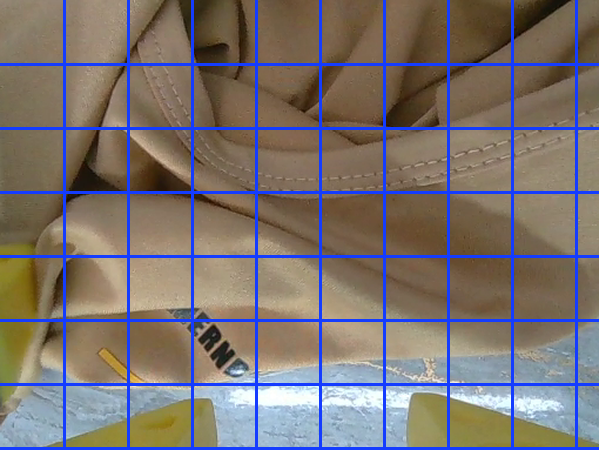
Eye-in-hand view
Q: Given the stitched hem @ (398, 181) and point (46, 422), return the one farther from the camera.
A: Point (46, 422)
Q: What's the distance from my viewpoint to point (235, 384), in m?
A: ~0.177 metres
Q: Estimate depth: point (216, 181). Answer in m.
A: ~0.117 metres
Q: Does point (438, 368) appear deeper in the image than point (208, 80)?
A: Yes
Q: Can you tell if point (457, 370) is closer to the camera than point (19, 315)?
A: No
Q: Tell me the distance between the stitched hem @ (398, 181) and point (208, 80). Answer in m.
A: ~0.059 metres
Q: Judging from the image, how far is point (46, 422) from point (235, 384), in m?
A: ~0.109 metres
